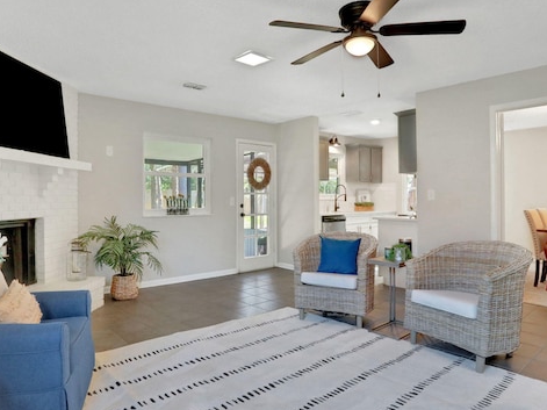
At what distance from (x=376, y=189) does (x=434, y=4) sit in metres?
5.99

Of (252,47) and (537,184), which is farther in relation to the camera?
(537,184)

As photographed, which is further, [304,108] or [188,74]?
[304,108]

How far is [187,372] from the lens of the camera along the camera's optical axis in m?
2.58

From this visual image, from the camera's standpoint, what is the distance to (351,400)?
7.57 ft

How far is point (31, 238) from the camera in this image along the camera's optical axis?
378 cm

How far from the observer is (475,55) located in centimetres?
361

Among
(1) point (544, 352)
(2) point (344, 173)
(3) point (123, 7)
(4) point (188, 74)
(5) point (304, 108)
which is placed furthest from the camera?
(2) point (344, 173)

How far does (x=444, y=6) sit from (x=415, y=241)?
10.2 feet

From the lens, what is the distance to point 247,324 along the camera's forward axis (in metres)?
3.58

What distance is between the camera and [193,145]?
221 inches

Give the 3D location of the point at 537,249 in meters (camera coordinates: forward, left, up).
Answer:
(5.53, -3.61, -0.60)

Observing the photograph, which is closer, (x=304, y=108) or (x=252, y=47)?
(x=252, y=47)

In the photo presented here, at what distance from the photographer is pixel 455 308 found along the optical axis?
2.88 meters

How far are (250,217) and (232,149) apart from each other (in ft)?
3.88

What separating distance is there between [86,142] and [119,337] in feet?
8.25

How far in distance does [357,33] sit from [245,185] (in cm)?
393

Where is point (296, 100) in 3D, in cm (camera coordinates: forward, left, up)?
(505, -30, 140)

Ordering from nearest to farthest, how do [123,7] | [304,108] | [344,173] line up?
1. [123,7]
2. [304,108]
3. [344,173]

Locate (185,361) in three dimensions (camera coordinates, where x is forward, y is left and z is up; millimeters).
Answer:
(2742, 651, -1146)

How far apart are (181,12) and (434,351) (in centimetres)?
318

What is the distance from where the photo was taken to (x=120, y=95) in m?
4.62

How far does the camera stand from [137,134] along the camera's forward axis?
4.94m
